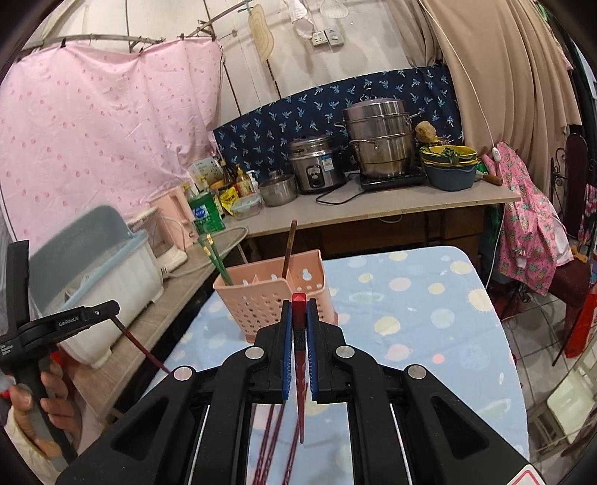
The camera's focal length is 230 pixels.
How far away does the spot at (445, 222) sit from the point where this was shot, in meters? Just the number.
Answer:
0.761
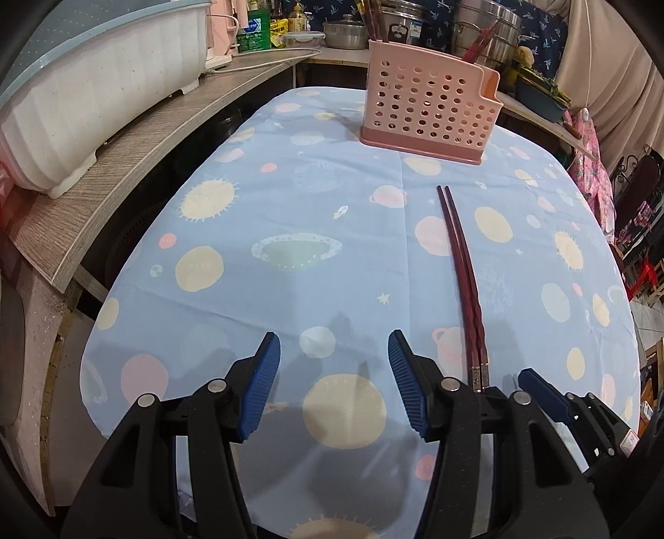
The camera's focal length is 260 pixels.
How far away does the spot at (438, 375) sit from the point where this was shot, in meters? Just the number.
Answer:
0.082
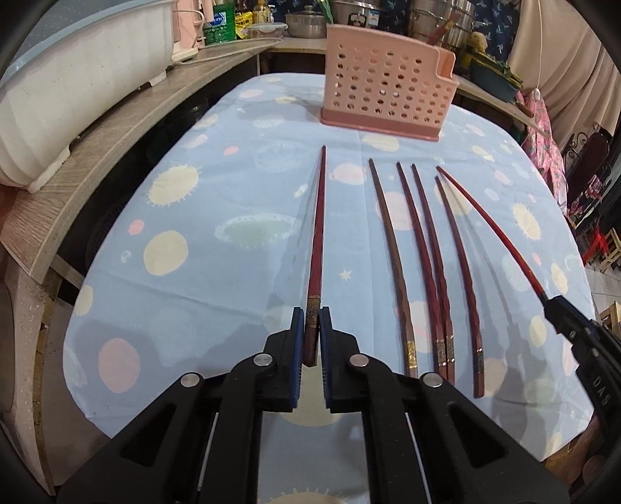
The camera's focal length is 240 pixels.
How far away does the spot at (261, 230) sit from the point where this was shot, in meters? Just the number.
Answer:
0.197
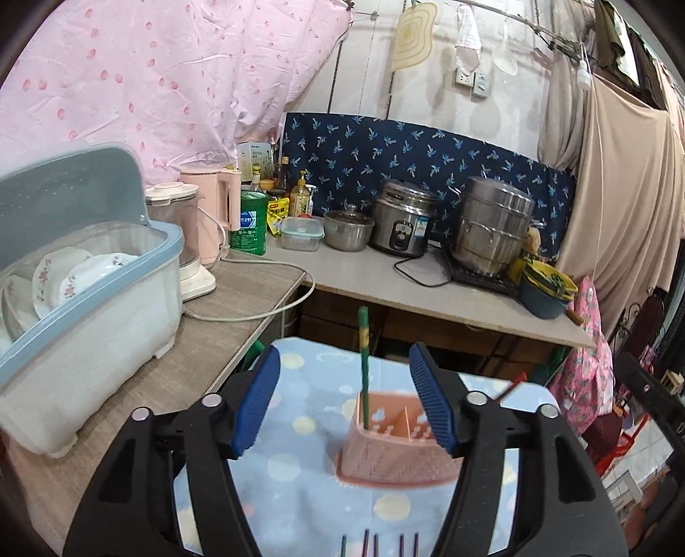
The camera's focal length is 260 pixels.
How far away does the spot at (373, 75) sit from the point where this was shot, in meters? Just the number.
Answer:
0.984
